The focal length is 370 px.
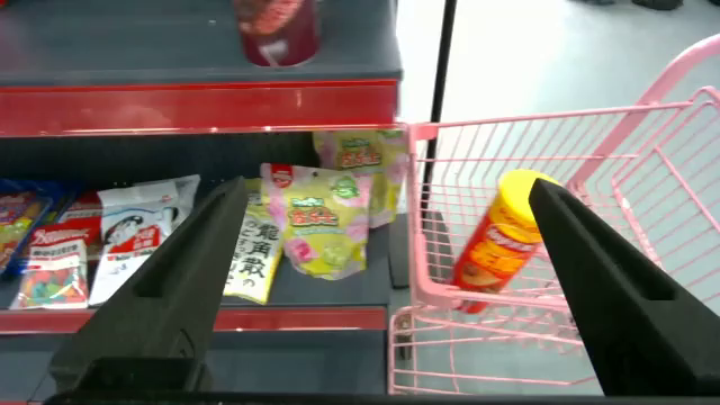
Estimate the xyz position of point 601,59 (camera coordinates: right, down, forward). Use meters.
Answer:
(1.490, -0.875, 2.241)

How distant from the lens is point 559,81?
2.100m

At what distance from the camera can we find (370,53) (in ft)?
1.048

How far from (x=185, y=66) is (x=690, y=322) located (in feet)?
1.134

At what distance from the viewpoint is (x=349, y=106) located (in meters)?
0.307

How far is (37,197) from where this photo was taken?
0.755m

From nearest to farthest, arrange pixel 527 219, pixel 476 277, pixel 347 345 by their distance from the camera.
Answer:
1. pixel 527 219
2. pixel 476 277
3. pixel 347 345

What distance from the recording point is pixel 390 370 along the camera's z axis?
2.980ft

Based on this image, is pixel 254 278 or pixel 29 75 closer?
pixel 29 75

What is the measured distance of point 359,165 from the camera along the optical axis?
660mm

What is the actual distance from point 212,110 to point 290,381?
79.5cm

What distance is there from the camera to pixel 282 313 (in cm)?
62.5

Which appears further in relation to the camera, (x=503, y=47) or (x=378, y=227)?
(x=503, y=47)

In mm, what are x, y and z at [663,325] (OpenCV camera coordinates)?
(58, 23, 70)

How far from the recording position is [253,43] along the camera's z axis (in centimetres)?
29.1

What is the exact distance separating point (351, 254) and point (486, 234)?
0.268m

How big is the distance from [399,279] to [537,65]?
1.771 metres

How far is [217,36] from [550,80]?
7.242ft

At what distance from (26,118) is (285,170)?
0.995ft

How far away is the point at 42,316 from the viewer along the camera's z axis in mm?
633

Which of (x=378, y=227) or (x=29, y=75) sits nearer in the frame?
(x=29, y=75)

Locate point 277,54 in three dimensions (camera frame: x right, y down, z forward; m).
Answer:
(-0.063, -0.118, 0.295)

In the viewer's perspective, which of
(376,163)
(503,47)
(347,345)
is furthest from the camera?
(503,47)
